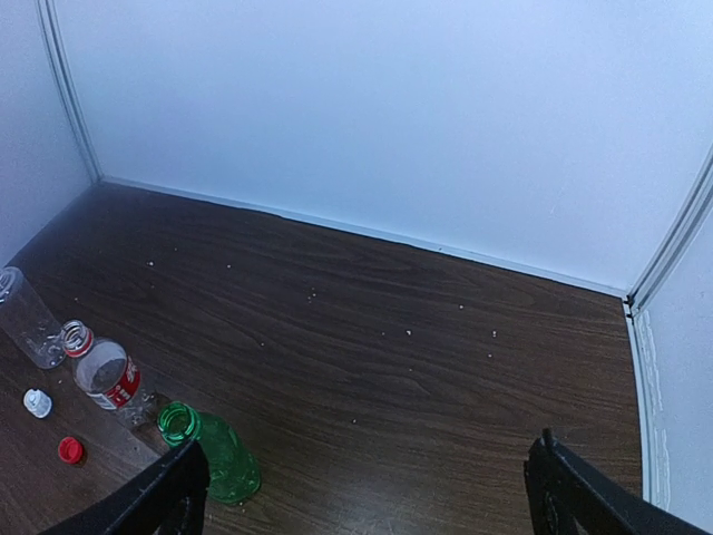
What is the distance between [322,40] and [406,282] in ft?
1.160

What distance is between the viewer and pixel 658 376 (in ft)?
1.339

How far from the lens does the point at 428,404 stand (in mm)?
396

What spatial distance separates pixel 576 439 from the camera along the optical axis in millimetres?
356

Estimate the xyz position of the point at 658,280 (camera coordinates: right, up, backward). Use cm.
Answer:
(47.3, -2.4, -47.4)

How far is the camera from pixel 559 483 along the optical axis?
0.239 feet

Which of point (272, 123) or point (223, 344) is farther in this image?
point (272, 123)

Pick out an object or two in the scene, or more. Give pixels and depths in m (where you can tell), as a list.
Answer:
- red cap (70, 449): 0.312 m
- green bottle (220, 451): 0.241 m
- white cap (39, 402)

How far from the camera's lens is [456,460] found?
1.142ft

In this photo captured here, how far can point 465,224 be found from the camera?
1.843ft

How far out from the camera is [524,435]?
0.365 m

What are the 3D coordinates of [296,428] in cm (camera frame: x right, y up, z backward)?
(-6.9, -17.3, -37.2)

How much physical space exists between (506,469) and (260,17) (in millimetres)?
642

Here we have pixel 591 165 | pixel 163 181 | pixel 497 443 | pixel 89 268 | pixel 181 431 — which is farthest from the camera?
pixel 163 181

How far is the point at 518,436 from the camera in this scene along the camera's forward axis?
14.38 inches

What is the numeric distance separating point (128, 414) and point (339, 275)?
1.086 ft

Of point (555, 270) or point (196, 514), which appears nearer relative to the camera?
point (196, 514)

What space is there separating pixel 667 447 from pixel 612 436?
0.299 feet
